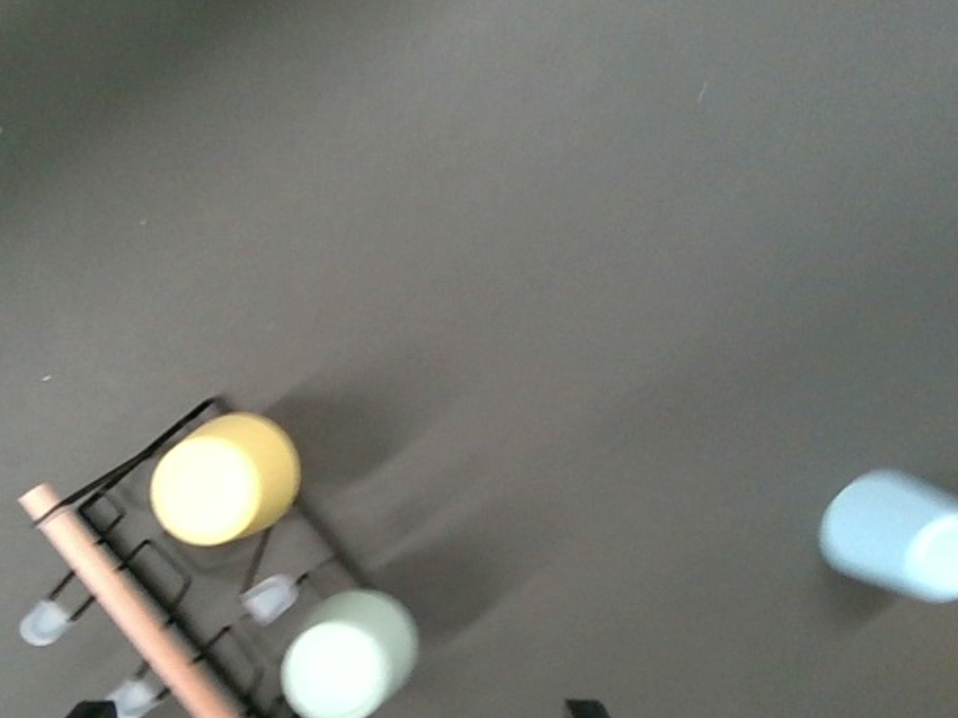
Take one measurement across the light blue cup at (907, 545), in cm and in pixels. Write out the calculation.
Actual size: about 7.8 cm
Edge pixels: (892, 592), (928, 485)
Size in pixels = sqrt((928 - 892)^2 + (592 - 485)^2) = 113 px
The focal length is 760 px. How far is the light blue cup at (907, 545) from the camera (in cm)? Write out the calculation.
Depth = focal length * actual size / size in pixels = 760 * 7.8 / 113 = 52.5 cm
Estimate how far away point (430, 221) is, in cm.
51.5
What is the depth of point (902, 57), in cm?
50.1
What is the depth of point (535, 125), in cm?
50.6
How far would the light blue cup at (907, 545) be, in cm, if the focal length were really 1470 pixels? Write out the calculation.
Depth = focal length * actual size / size in pixels = 1470 * 7.8 / 113 = 101.5 cm
